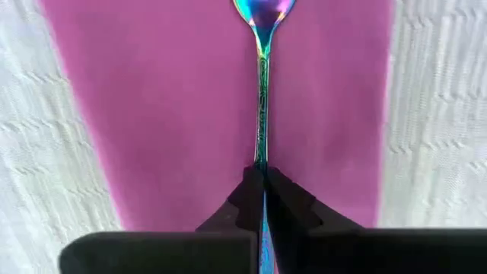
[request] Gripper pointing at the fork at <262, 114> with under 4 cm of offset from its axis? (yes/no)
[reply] Yes.
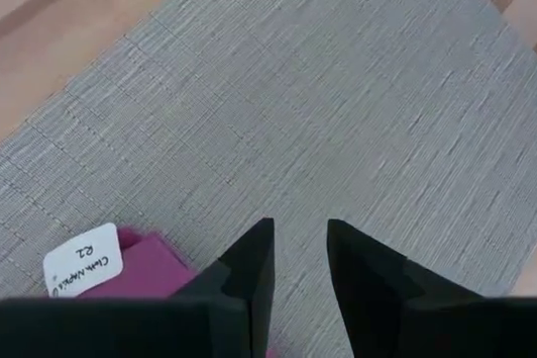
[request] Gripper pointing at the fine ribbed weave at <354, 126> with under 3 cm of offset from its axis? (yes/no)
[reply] No.
